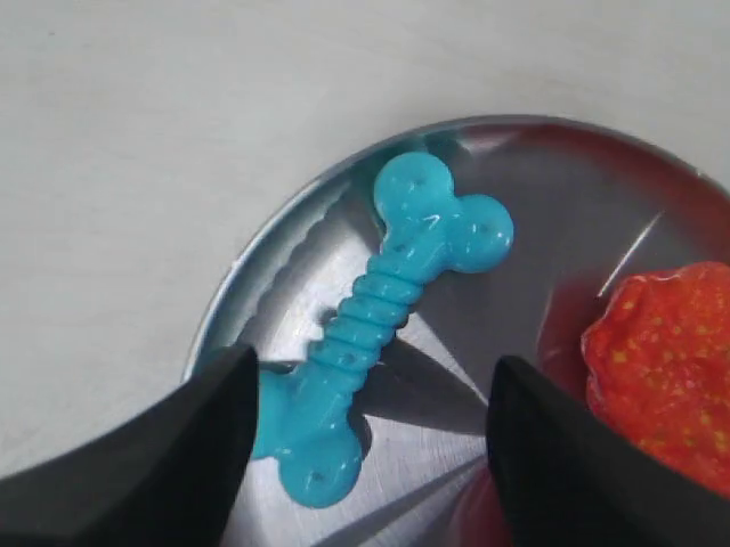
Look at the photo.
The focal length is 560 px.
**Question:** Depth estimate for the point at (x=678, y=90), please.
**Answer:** 261mm.

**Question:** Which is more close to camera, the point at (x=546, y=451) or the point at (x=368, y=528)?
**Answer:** The point at (x=546, y=451).

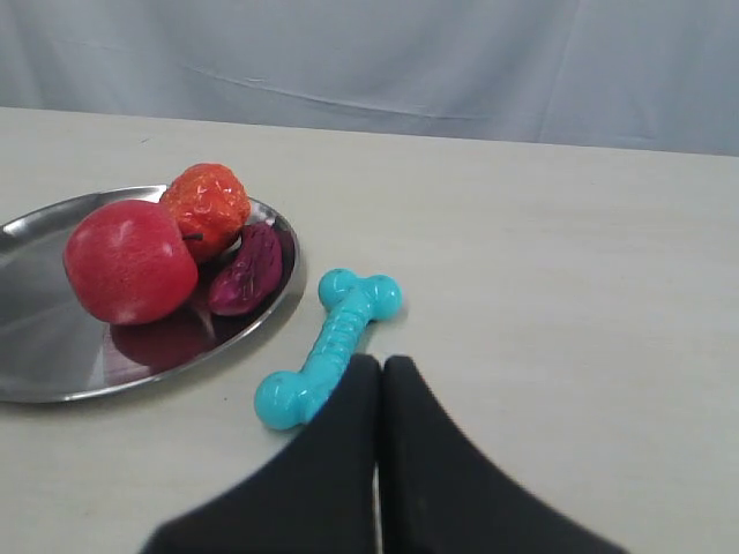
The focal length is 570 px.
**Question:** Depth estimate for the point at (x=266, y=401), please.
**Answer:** 304mm.

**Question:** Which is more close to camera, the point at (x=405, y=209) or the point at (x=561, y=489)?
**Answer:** The point at (x=561, y=489).

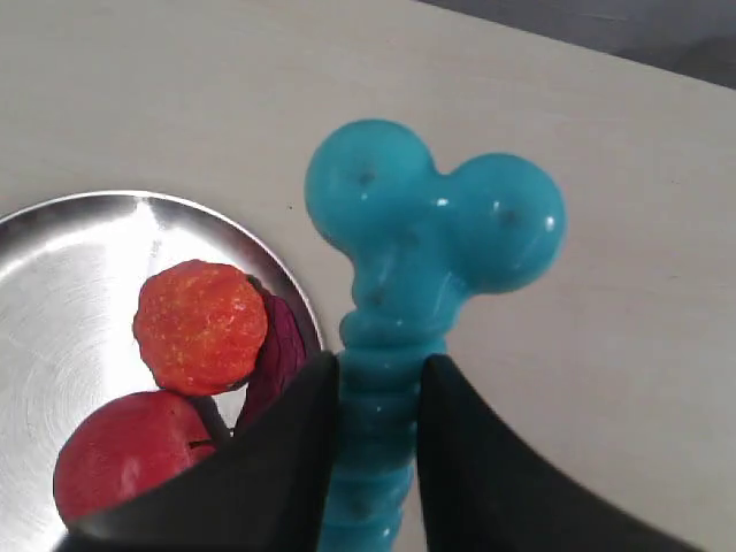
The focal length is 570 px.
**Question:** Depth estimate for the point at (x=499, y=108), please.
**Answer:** 453mm.

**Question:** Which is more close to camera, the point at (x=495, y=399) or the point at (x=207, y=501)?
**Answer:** The point at (x=207, y=501).

